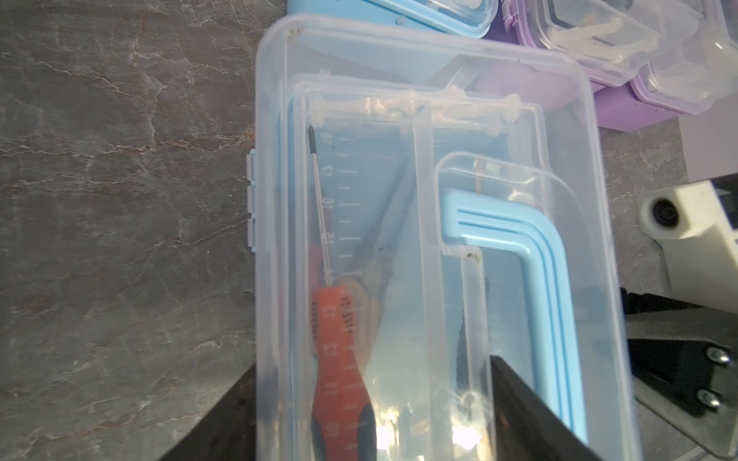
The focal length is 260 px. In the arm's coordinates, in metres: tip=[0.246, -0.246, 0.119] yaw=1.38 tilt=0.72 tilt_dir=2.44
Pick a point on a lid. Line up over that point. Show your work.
Lid: at (613, 34)
Going straight down, the gripper lands at: (314, 319)
Error right in the picture ≈ 0.231 m
Error up in the picture ≈ 0.220 m
Picture right, in the arm's axes = (cos(yaw), sin(yaw)) = (cos(1.38), sin(1.38)) = (0.190, 0.982)
Picture up, in the arm's axes = (-sin(yaw), cos(yaw)) = (-0.982, 0.190)
Move = error right × picture right + error up × picture up = 0.231 × (0.190, 0.982) + 0.220 × (-0.982, 0.190) = (-0.172, 0.269) m
New position = tip + move = (0.246, -0.246) + (-0.172, 0.269) = (0.074, 0.023) m
Length of the move = √((-0.172)² + 0.269²) = 0.319 m
Already lined up (within 0.02 m)? 0.319 ≥ 0.02, so no
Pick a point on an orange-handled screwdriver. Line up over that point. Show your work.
Orange-handled screwdriver: at (344, 425)
Going straight down, the gripper lands at: (314, 319)
Error right in the picture ≈ -0.012 m (as if seen from straight overhead; perspective puts the point's pixel right of the landing spot)
Error up in the picture ≈ -0.010 m
Picture right, in the arm's axes = (cos(yaw), sin(yaw)) = (cos(1.38), sin(1.38)) = (0.190, 0.982)
Picture up, in the arm's axes = (-sin(yaw), cos(yaw)) = (-0.982, 0.190)
Move = error right × picture right + error up × picture up = -0.012 × (0.190, 0.982) + (-0.010) × (-0.982, 0.190) = (0.008, -0.014) m
New position = tip + move = (0.246, -0.246) + (0.008, -0.014) = (0.254, -0.260) m
Length of the move = √(0.008² + (-0.014)²) = 0.016 m
Already lined up (within 0.02 m)? 0.016 < 0.02, so yes
